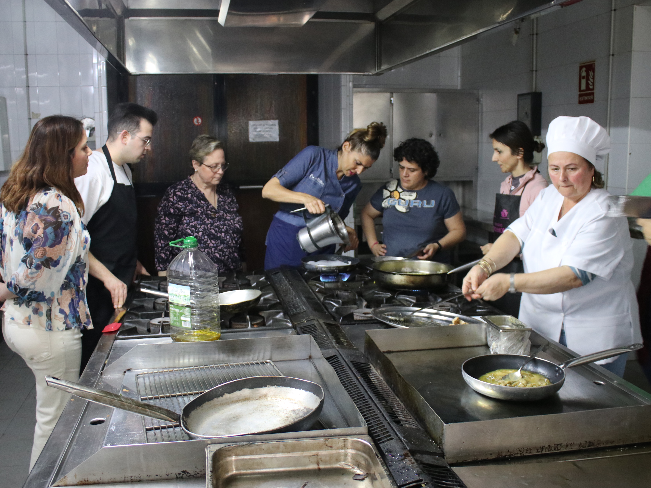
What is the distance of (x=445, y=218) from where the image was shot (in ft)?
11.7

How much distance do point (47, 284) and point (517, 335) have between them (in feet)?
5.21

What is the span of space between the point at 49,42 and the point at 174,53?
256cm

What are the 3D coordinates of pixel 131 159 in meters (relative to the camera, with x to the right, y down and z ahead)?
(-0.96, -0.42, 2.73)

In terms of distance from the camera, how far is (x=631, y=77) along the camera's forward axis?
12.8 ft

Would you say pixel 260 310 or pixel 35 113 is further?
pixel 35 113

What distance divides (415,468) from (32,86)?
4979 millimetres

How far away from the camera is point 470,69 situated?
5952mm

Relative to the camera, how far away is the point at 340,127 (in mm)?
4831

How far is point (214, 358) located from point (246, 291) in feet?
2.04

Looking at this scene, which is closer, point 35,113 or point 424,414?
point 424,414

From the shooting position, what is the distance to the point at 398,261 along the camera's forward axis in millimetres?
2622

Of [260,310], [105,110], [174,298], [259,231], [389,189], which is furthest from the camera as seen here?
[259,231]

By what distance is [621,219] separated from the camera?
77.2 inches

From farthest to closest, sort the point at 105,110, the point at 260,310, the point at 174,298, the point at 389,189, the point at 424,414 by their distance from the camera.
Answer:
the point at 105,110 > the point at 389,189 > the point at 260,310 > the point at 174,298 > the point at 424,414

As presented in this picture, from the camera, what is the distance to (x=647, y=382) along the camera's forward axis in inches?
146

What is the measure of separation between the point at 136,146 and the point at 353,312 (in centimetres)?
141

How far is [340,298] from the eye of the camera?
229cm

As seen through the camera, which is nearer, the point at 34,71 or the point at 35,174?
the point at 35,174

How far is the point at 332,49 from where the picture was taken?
298 centimetres

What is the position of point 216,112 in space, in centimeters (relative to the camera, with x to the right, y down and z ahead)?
(-106, -128, 539)

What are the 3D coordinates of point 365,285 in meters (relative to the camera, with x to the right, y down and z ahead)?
(0.18, 0.19, 2.53)

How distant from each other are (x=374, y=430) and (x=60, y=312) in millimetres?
1419
